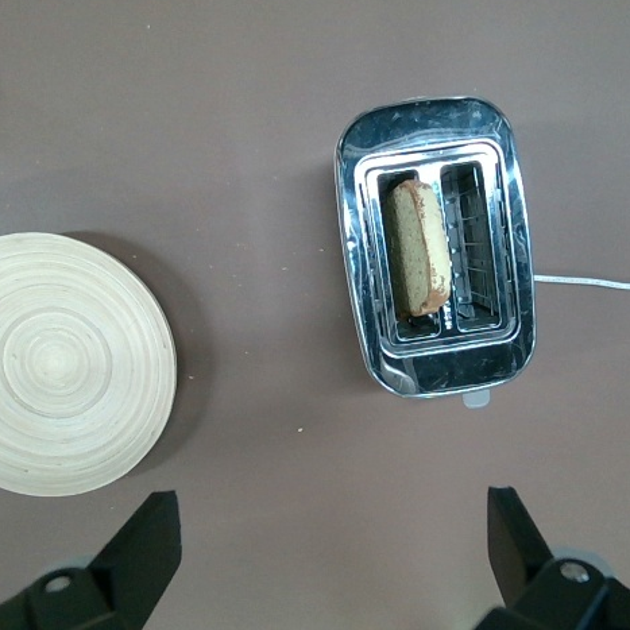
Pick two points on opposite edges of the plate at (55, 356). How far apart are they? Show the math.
Real size ≈ 30.5 cm
Opposite edges: (55, 235), (55, 495)
Size in pixels = 495 - 235 = 260 px
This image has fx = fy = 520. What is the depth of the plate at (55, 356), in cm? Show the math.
Distance from the camera = focal length * real size / size in pixels = 520 * 30.5 / 260 = 61.0 cm
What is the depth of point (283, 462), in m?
0.644
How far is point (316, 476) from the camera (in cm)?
64.7
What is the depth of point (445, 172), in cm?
44.9
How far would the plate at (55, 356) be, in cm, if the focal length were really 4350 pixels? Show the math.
Distance from the camera = focal length * real size / size in pixels = 4350 * 30.5 / 260 = 510.3 cm
